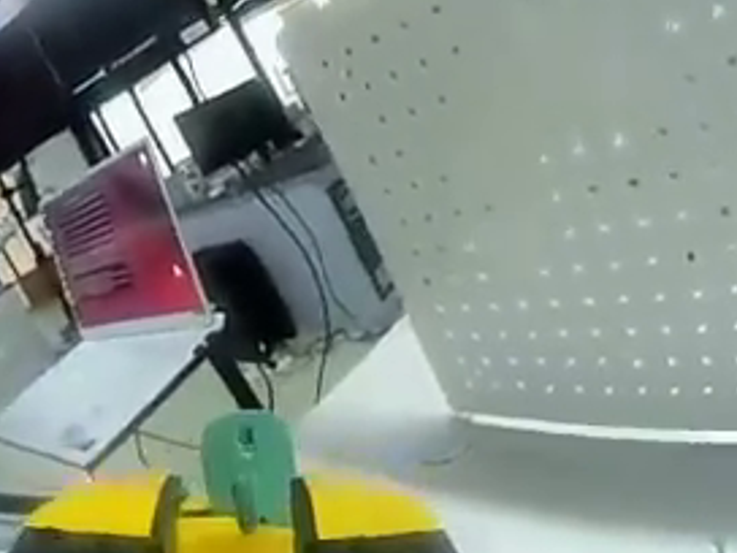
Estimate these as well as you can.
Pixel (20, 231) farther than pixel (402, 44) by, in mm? about 3598 millimetres
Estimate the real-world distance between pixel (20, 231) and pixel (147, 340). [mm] about 4041 millimetres
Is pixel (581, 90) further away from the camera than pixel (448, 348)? no
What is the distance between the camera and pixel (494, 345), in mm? about 440 millimetres
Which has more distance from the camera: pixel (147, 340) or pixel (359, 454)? pixel (147, 340)
